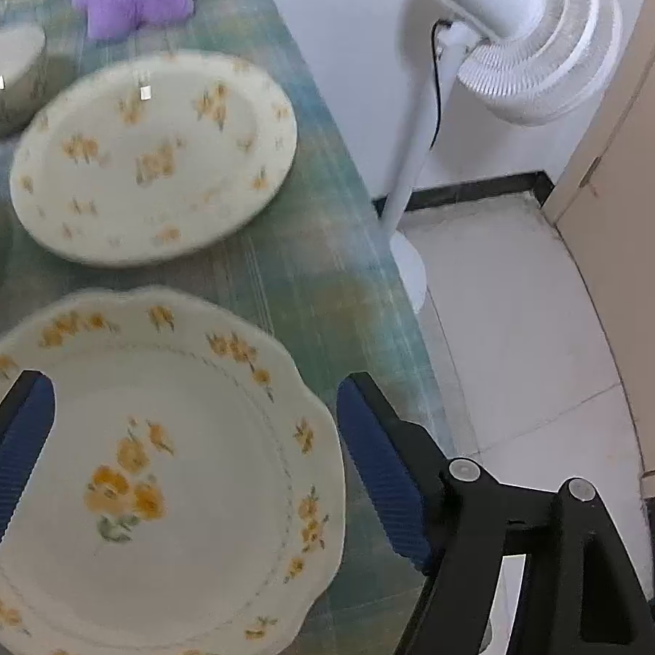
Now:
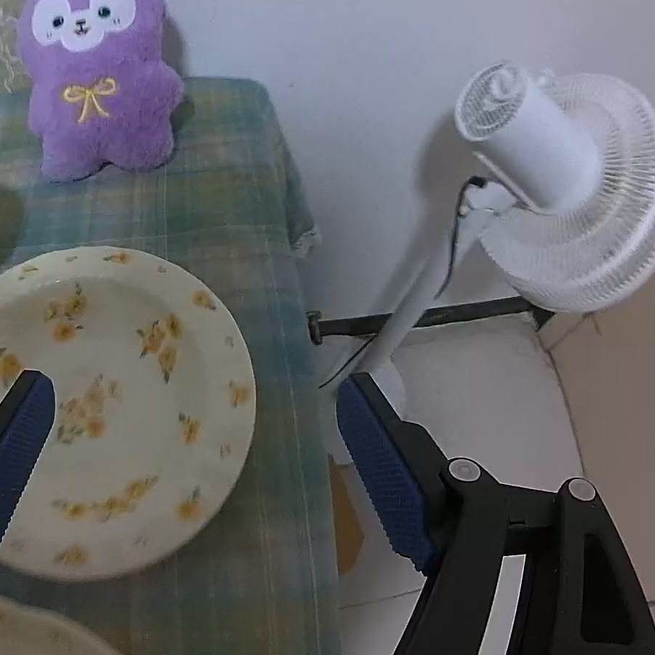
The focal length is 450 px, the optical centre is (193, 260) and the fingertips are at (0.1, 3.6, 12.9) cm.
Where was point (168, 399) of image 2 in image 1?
[225, 139]
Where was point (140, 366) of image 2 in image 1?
[198, 126]
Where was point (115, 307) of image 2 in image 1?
[171, 91]
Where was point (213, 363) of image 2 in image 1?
[257, 100]
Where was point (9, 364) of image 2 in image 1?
[89, 147]
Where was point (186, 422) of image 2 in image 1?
[242, 144]
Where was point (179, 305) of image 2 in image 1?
[222, 76]
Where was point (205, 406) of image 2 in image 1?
[255, 128]
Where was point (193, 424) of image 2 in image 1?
[247, 143]
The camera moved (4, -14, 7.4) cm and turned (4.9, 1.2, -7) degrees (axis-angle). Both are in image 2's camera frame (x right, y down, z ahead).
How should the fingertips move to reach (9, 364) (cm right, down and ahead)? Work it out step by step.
Same point in image 1: (89, 147)
Lens distortion: too large to triangulate
Depth by eye ≈ 27.2 cm
Right of the camera ≈ -12.1 cm
Down from the camera ≈ 6.9 cm
Offset = (right, down, depth) − fingertips = (-12.1, 6.9, 27.2) − (0.1, 3.6, 12.9) = (-12.2, 3.3, 14.3) cm
If I closed now, would that point be between the fingertips? no
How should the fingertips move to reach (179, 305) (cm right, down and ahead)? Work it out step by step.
Same point in image 1: (222, 76)
Lens distortion: too large to triangulate
Depth by eye ≈ 26.8 cm
Right of the camera = (x − centre x) × depth ÷ focal length = (179 − 193) × 26.8 ÷ 450 = -0.8 cm
Down from the camera = (y − centre y) × depth ÷ focal length = (305 − 260) × 26.8 ÷ 450 = 2.7 cm
Offset = (right, down, depth) − fingertips = (-0.8, 2.7, 26.8) − (0.1, 3.6, 12.9) = (-0.9, -0.9, 13.9) cm
If I closed now, would that point be between the fingertips? no
